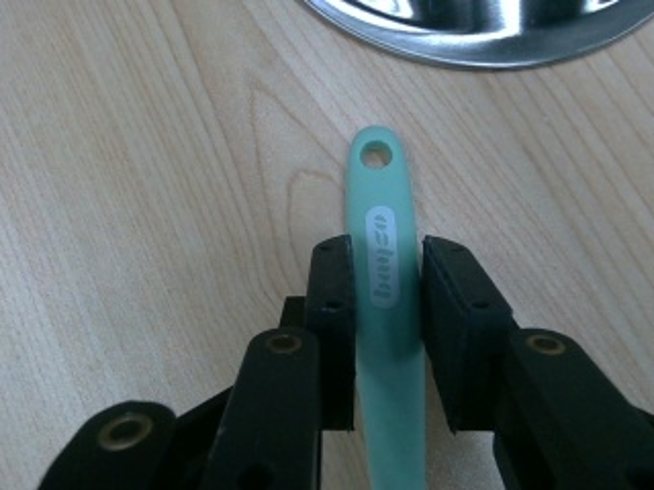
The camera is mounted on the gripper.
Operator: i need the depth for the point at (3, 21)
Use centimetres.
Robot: 13.4
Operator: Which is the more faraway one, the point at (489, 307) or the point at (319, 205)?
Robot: point at (319, 205)
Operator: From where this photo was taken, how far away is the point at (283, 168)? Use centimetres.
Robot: 12.0
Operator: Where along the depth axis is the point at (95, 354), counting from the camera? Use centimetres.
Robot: 11.4
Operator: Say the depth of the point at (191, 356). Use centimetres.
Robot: 11.3
